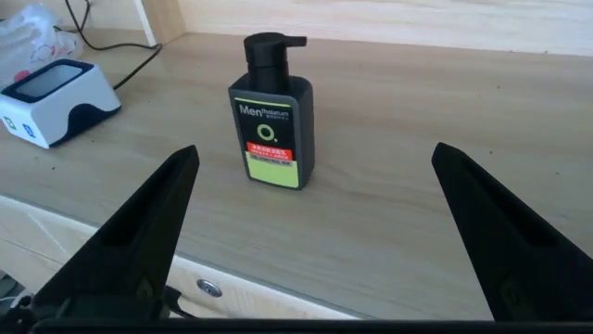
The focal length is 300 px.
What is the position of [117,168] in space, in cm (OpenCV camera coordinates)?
(-20.2, 0.0, 34.3)

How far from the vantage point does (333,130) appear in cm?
37.0

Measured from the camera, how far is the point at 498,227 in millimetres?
86

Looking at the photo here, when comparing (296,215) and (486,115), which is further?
(486,115)

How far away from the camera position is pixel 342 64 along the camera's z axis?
503 mm

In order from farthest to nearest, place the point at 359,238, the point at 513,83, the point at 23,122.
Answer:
the point at 513,83
the point at 23,122
the point at 359,238

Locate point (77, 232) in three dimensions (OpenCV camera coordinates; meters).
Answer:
(-0.218, 0.064, 0.304)

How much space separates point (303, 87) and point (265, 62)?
0.127 ft

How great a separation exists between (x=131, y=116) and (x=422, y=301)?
418 millimetres

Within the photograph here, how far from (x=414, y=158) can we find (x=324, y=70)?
23.5 centimetres

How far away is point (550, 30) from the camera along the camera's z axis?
46.6 cm

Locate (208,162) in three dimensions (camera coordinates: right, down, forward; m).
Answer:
(-0.098, -0.006, 0.338)

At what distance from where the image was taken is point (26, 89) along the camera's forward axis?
383 mm

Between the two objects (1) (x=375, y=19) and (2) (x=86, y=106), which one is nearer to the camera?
(2) (x=86, y=106)

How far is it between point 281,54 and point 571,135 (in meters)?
0.331

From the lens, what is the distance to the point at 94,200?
0.309 m

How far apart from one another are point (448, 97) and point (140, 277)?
0.423 metres

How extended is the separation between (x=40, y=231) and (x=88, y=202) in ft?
0.387

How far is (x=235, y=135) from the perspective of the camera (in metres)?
0.373

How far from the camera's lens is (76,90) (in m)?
0.378

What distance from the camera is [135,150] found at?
36.5cm

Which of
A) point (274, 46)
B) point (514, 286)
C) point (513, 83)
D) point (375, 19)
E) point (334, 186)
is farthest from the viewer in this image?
point (375, 19)

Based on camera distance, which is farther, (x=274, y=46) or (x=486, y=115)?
(x=486, y=115)
